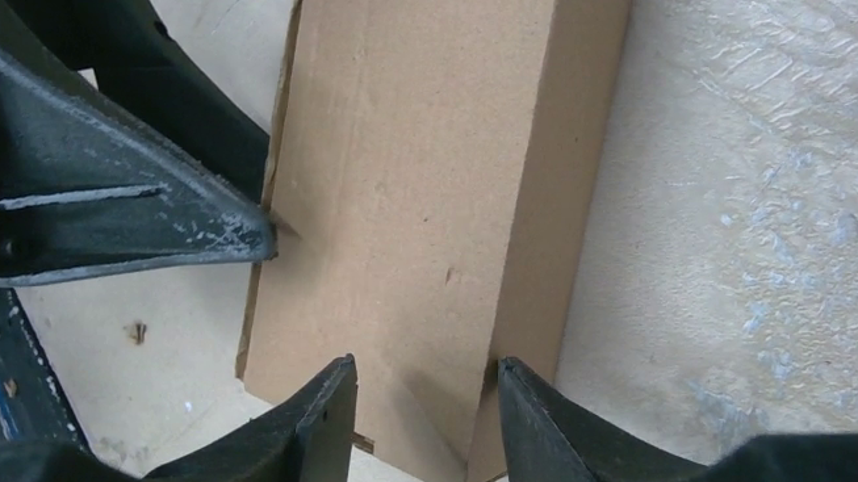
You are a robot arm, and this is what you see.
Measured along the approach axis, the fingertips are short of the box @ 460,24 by 67 mm.
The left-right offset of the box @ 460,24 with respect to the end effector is 9 mm right.
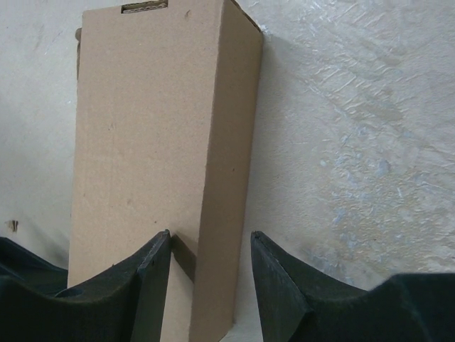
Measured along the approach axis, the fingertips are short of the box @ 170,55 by 60 mm.
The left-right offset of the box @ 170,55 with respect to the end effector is 19 mm left.
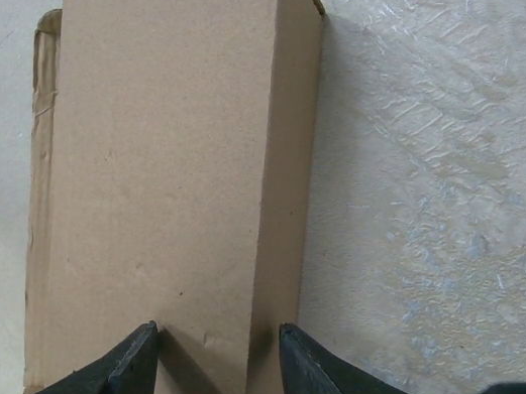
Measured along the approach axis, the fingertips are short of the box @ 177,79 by 56 mm.
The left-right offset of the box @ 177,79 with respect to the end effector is 14 mm left.
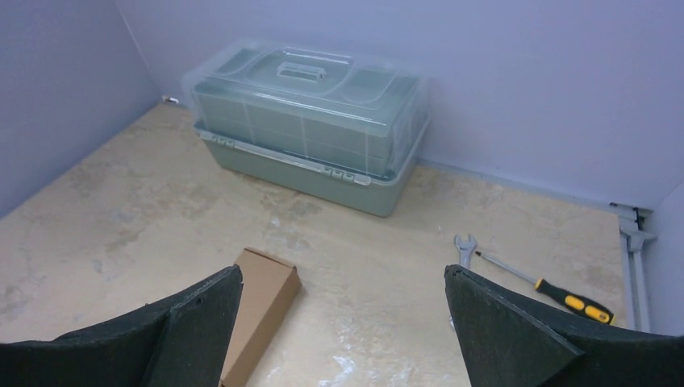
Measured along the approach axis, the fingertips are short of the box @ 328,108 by 370 mm.
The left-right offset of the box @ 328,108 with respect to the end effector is 27 mm left.
